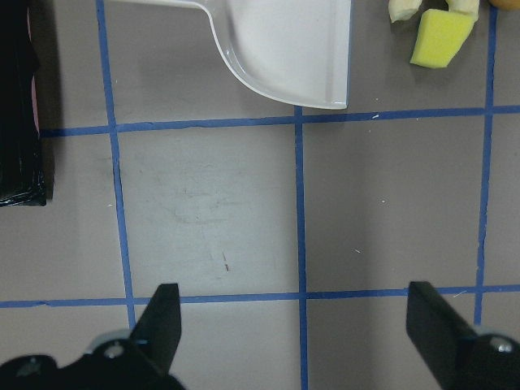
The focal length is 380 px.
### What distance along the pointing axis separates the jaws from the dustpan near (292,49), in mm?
About 344 mm, forward only.

